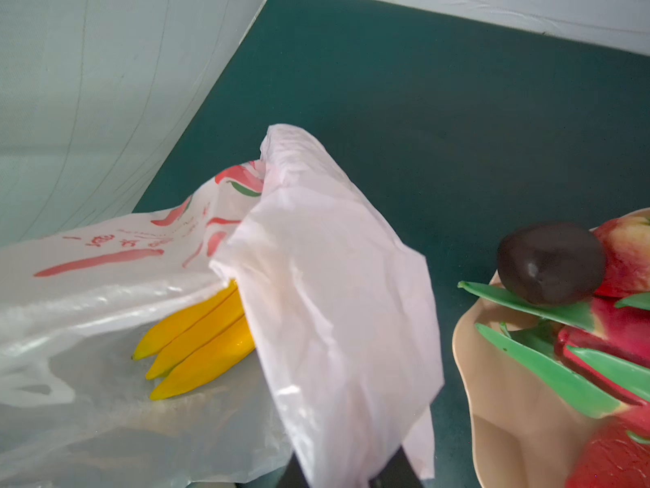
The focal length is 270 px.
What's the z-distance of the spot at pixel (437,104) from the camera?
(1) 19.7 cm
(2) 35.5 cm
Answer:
(2) 35.5 cm
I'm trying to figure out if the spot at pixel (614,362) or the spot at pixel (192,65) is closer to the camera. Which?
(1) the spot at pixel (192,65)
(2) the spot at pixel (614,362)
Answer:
(2) the spot at pixel (614,362)
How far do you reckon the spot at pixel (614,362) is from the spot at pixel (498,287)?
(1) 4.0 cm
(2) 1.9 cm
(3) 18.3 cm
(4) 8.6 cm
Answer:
(4) 8.6 cm
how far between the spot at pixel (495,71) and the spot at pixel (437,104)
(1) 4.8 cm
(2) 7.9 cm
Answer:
(2) 7.9 cm
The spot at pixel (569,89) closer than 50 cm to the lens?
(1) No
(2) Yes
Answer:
(2) Yes
